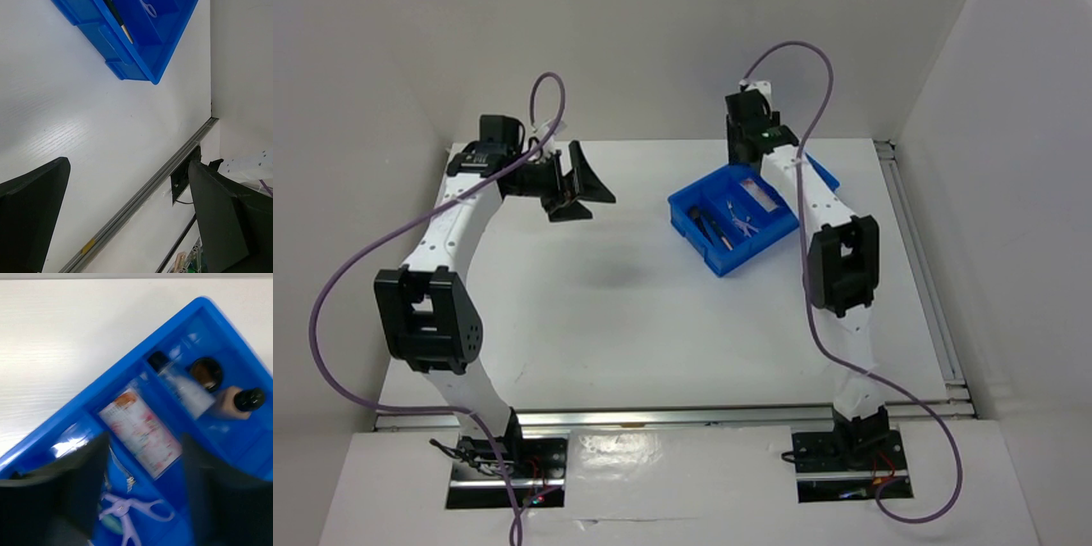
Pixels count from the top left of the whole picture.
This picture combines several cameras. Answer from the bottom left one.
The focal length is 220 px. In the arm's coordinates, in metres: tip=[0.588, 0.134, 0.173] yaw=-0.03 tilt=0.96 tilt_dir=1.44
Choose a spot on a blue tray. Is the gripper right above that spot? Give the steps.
Blue tray: at (265, 443)
Going straight down, the gripper lands at: (135, 432)
Error right in the picture ≈ 0.165 m
Error up in the picture ≈ -0.014 m
Picture right, in the arm's axes = (cos(yaw), sin(yaw)) = (cos(-0.03), sin(-0.03)) = (1.000, -0.030)
Picture up, in the arm's axes = (-sin(yaw), cos(yaw)) = (0.030, 1.000)
Move = error right · picture right + error up · picture up = 0.165 · (1.000, -0.030) + (-0.014) · (0.030, 1.000) = (0.165, -0.019) m
Goal = tip + move = (0.588, 0.134) + (0.165, -0.019) = (0.753, 0.115) m
Distance to move = √(0.165² + (-0.019)²) = 0.166 m
Lined up (within 0.02 m)? 0.166 ≥ 0.02, so no
